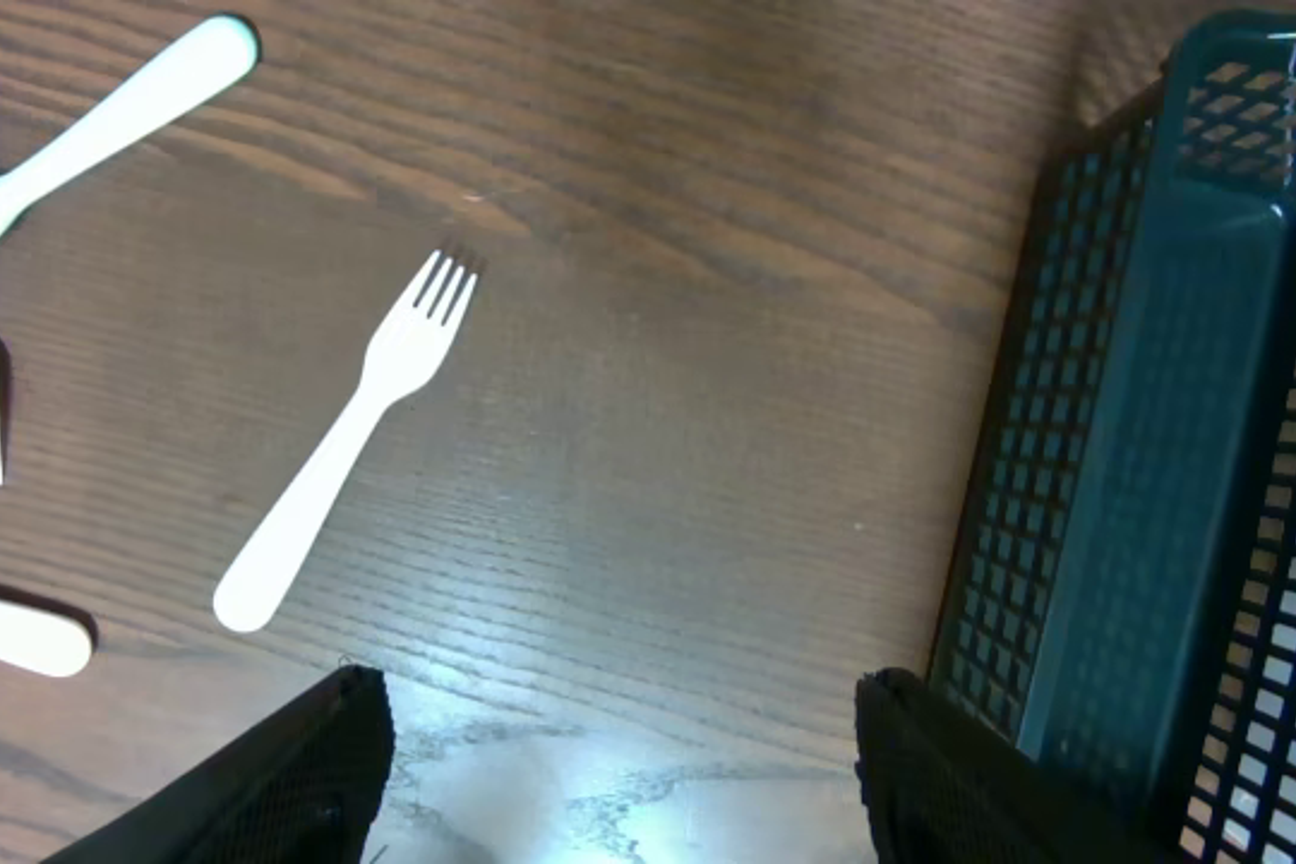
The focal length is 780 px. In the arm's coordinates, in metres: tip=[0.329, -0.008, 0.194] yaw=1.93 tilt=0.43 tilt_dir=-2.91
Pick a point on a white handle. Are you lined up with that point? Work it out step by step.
White handle: pixel (262, 572)
Where the gripper would land: (577, 505)
Error right in the picture ≈ -0.119 m
Error up in the picture ≈ -0.027 m
Picture right, in the arm's axes = (cos(yaw), sin(yaw)) = (cos(1.93), sin(1.93)) = (-0.352, 0.936)
Picture up, in the arm's axes = (-sin(yaw), cos(yaw)) = (-0.936, -0.352)
Move = error right × picture right + error up × picture up = -0.119 × (-0.352, 0.936) + (-0.027) × (-0.936, -0.352) = (0.067, -0.102) m
Target = tip + move = (0.329, -0.008) + (0.067, -0.102) = (0.396, -0.110) m
Distance to move = √(0.067² + (-0.102)²) = 0.122 m
Lined up (within 0.02 m)? 0.122 ≥ 0.02, so no
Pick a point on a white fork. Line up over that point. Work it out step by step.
White fork: pixel (411, 339)
Where the gripper would land: (577, 505)
Error right in the picture ≈ -0.062 m
Error up in the picture ≈ 0.062 m
Picture right, in the arm's axes = (cos(yaw), sin(yaw)) = (cos(1.93), sin(1.93)) = (-0.352, 0.936)
Picture up, in the arm's axes = (-sin(yaw), cos(yaw)) = (-0.936, -0.352)
Move = error right × picture right + error up × picture up = -0.062 × (-0.352, 0.936) + 0.062 × (-0.936, -0.352) = (-0.036, -0.080) m
Target = tip + move = (0.329, -0.008) + (-0.036, -0.080) = (0.293, -0.088) m
Distance to move = √((-0.036)² + (-0.080)²) = 0.088 m
Lined up to begin with (within 0.02 m)? 0.088 ≥ 0.02, so no
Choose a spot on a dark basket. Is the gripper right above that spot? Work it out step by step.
Dark basket: pixel (1153, 649)
Where the gripper would land: (577, 505)
Error right in the picture ≈ 0.230 m
Error up in the picture ≈ -0.056 m
Picture right, in the arm's axes = (cos(yaw), sin(yaw)) = (cos(1.93), sin(1.93)) = (-0.352, 0.936)
Picture up, in the arm's axes = (-sin(yaw), cos(yaw)) = (-0.936, -0.352)
Move = error right × picture right + error up × picture up = 0.230 × (-0.352, 0.936) + (-0.056) × (-0.936, -0.352) = (-0.029, 0.235) m
Target = tip + move = (0.329, -0.008) + (-0.029, 0.235) = (0.300, 0.227) m
Distance to move = √((-0.029)² + 0.235²) = 0.237 m
Lined up (within 0.02 m)? 0.237 ≥ 0.02, so no
